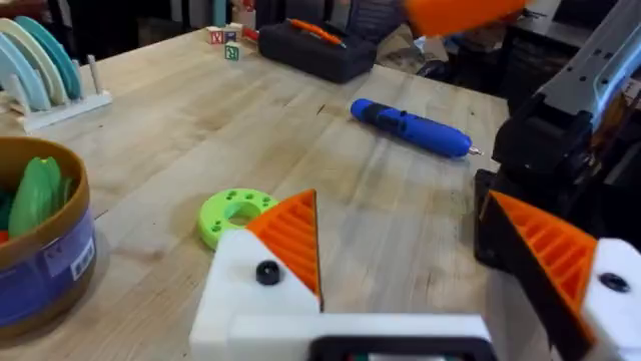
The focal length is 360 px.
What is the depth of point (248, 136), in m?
0.55
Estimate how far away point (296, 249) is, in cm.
12.5
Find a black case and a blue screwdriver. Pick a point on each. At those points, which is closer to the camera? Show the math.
Black case: pixel (315, 45), depth ≈ 76.5 cm
Blue screwdriver: pixel (411, 126), depth ≈ 59.2 cm
Depths: 59.2 < 76.5
Answer: blue screwdriver
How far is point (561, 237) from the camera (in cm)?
13.1
